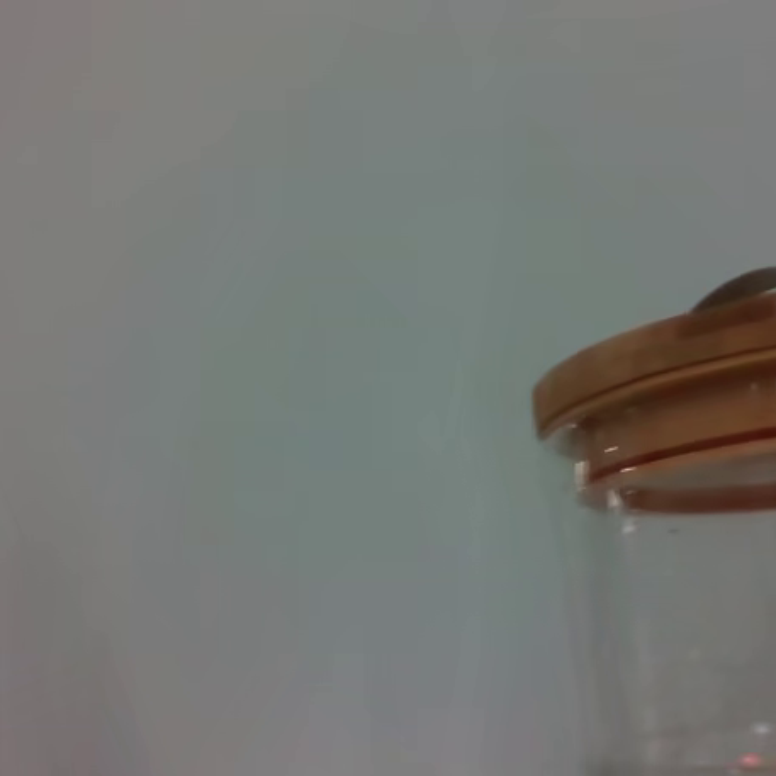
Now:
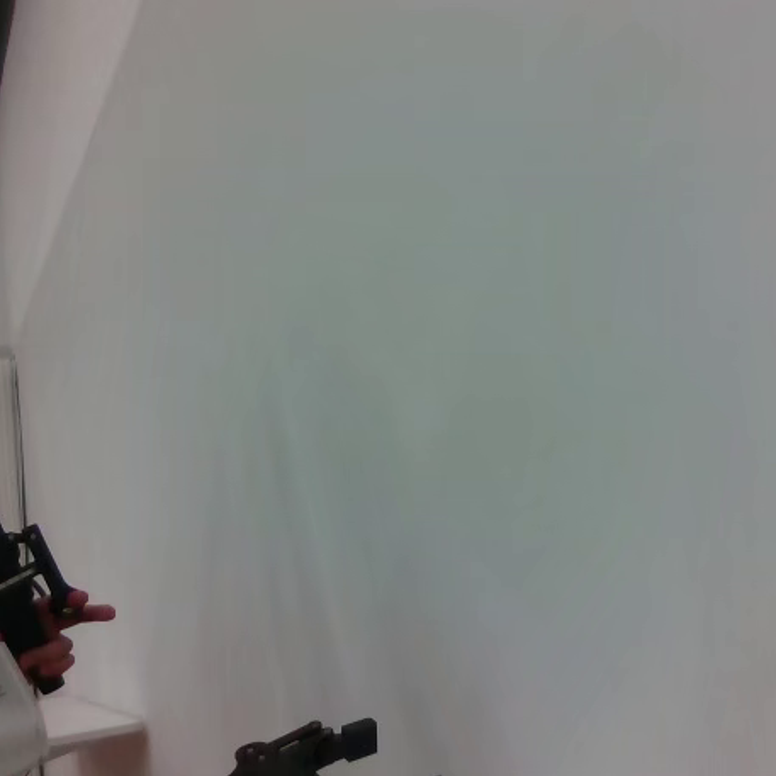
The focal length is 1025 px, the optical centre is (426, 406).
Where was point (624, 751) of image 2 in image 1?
out of view
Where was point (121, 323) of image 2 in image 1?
out of view
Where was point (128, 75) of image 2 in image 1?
out of view
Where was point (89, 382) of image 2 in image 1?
out of view
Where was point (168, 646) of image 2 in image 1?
out of view
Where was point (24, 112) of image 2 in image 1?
out of view
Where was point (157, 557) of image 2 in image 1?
out of view
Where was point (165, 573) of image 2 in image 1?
out of view
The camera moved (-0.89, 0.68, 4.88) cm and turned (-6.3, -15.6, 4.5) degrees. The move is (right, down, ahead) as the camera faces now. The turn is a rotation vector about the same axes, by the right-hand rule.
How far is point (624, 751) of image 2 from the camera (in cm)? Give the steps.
Match in image 1: out of view, so can't triangulate
Estimated depth ≈ 68.3 cm
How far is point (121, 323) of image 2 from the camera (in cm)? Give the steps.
Match in image 1: out of view, so can't triangulate
Estimated depth ≈ 193.6 cm
